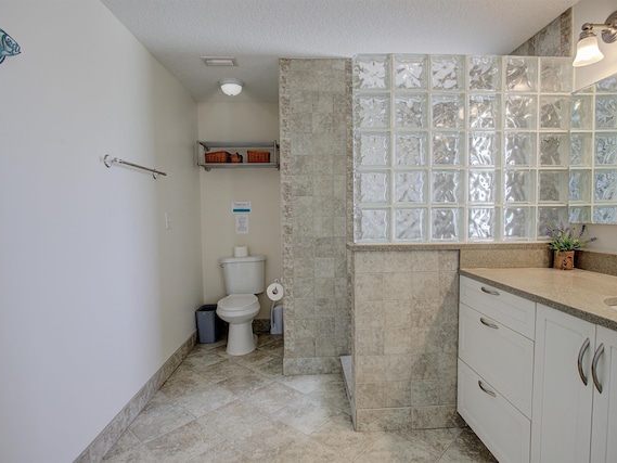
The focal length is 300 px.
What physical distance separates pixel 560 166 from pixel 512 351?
1107 millimetres

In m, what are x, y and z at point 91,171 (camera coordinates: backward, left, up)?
(-1.57, 1.09, 0.30)

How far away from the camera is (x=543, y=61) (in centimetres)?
162

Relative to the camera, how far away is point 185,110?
9.35 feet

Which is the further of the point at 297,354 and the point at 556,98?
the point at 297,354

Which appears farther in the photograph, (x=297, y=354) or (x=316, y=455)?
(x=297, y=354)

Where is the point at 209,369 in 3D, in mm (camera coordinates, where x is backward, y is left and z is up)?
(-2494, 797, -1121)

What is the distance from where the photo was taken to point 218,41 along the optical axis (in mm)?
2042

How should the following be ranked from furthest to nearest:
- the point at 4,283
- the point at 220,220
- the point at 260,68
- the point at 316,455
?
the point at 220,220
the point at 260,68
the point at 316,455
the point at 4,283

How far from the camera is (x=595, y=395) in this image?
2.87ft

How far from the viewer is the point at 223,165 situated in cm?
302

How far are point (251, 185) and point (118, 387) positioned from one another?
6.79 feet

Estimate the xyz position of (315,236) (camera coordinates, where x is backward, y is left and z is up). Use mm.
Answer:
(-2404, -57, -44)

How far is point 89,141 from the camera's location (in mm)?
1559

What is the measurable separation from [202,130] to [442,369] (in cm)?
302

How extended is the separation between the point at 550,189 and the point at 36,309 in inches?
100.0

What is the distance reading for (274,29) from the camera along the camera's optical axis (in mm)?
1913

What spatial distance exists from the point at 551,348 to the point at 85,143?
2.19 meters

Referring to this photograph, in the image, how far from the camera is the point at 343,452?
156cm

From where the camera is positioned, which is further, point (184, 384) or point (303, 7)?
point (184, 384)

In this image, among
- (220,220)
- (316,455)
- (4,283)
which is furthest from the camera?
(220,220)

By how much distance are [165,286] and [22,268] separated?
4.01ft

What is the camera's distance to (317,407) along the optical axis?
6.40ft
